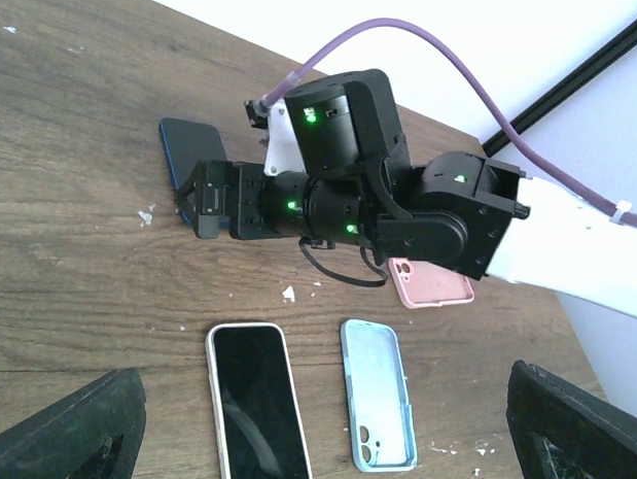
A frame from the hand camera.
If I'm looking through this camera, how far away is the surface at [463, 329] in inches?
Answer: 22.4
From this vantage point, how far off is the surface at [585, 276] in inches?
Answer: 9.6
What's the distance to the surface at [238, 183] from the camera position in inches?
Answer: 13.2
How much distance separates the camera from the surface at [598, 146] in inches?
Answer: 31.9
